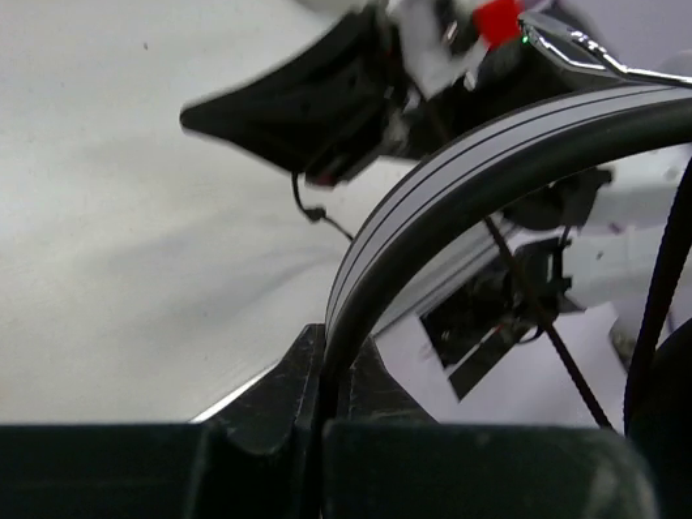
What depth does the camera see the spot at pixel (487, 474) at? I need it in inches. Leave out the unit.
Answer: 1.3
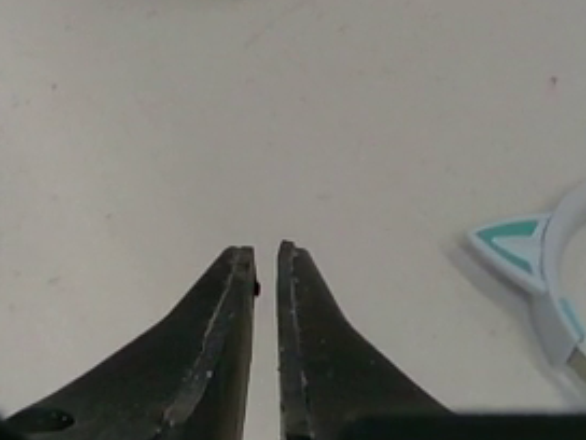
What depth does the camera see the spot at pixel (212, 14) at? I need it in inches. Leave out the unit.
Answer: 21.1
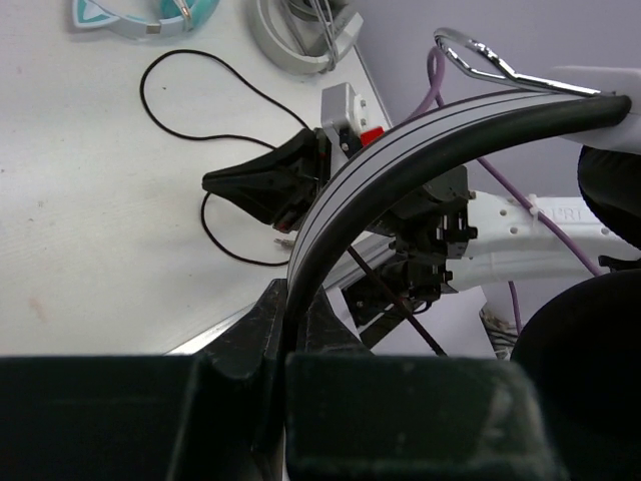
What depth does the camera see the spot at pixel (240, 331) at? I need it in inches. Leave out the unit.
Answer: 3.7
